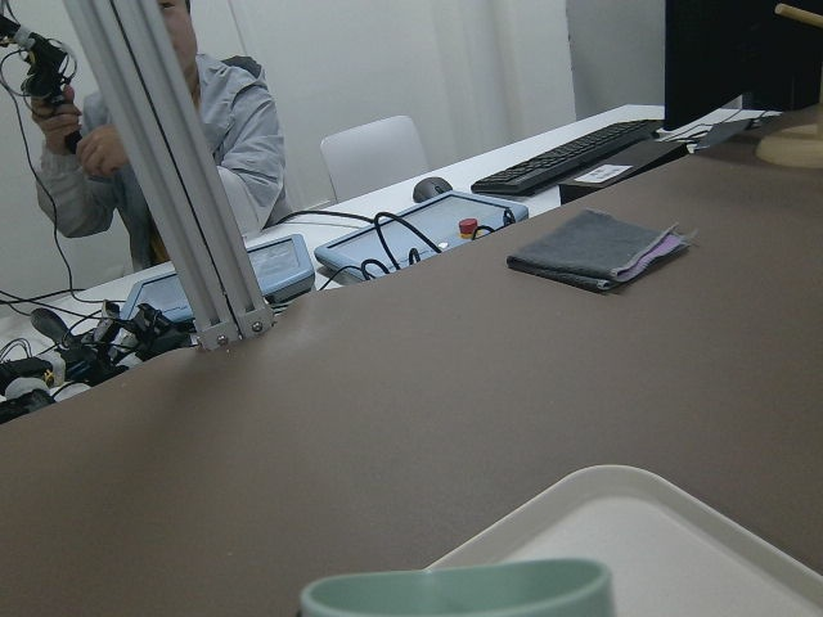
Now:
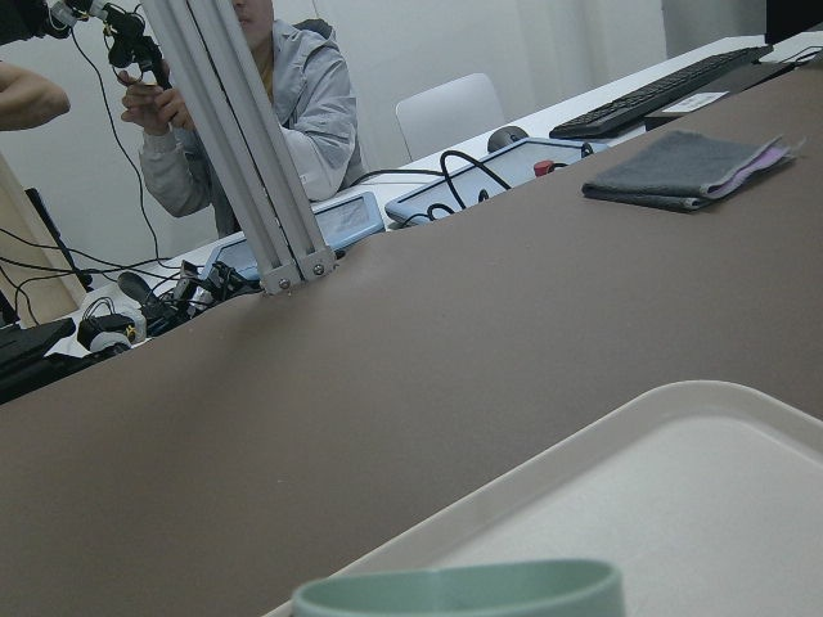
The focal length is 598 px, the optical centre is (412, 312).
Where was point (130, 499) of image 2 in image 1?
[73, 573]
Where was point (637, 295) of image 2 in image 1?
[558, 373]
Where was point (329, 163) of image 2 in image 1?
[258, 201]
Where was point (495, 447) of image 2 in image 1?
[438, 522]
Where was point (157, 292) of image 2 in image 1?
[75, 332]
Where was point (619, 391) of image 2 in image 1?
[545, 468]
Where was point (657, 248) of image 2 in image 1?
[574, 327]
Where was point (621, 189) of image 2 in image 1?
[542, 265]
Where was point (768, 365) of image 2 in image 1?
[668, 448]
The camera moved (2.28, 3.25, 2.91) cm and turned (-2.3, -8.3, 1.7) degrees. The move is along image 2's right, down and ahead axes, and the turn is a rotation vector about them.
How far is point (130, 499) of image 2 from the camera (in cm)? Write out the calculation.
Same point in image 1: (73, 573)
Lens distortion: small
Corrected for the turn = (73, 573) rotated by (2.3, 8.3, -1.7) degrees = (190, 537)
Parallax in x = 190 − 130 = 60 px
Pixels from centre = 190 − 412 = -222 px
Depth = (focal length × move right − pixels from centre × move ahead) / parallax = (598 × 2.28 − (-222) × 2.91) / 60 = (1363.44 − (-646.02)) / 60 = 2009.46 / 60 = 33.5 cm
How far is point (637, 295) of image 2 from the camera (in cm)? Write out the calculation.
Same point in image 1: (558, 373)
Lens distortion: small
Corrected for the turn = (558, 373) rotated by (2.3, 8.3, -1.7) degrees = (655, 345)
Parallax in y = 345 − 295 = 50 px
Pixels from centre = 345 − 312 = 33 px
Depth = (focal length × move down − pixels from centre × move ahead) / parallax = (598 × 3.25 − 33 × 2.91) / 50 = (1943.5 − 96.03) / 50 = 1847.47 / 50 = 36.9 cm
